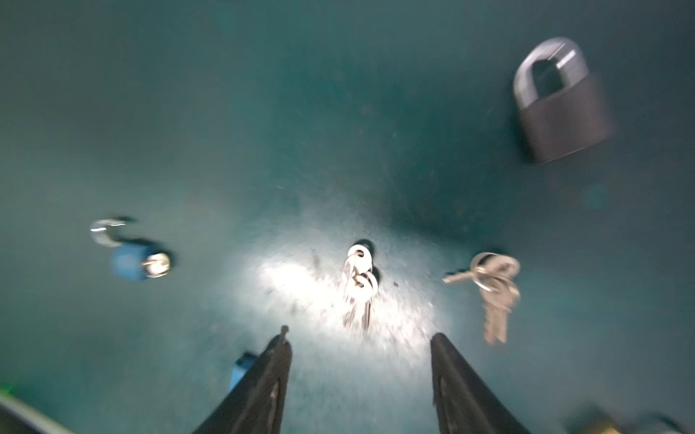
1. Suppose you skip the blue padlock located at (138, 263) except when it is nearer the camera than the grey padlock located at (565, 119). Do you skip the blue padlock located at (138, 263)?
Yes.
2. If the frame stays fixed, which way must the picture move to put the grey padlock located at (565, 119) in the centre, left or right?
Left.
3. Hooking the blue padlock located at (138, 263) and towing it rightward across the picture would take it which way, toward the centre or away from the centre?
Toward the centre.
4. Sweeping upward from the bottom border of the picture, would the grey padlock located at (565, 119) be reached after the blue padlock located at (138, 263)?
Yes.
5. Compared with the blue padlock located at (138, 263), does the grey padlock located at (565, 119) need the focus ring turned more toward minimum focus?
Yes.
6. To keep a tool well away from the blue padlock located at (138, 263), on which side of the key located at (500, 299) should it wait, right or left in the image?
Right.
